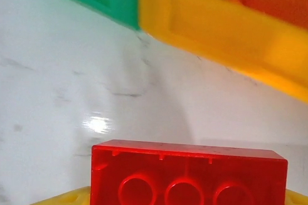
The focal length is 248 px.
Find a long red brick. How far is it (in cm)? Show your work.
Location: (188, 197)
Opposite edges: (92, 191), (283, 204)
Size in the image = √((283 - 92)² + (204 - 191)²) = 191 px
Physical size ≈ 6.5 cm
Distance from the camera = focal length · physical size / size in the image = 248 · 6.5 / 191 = 8.4 cm
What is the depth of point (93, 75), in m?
0.159
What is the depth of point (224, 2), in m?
0.099
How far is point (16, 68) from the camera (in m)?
0.171
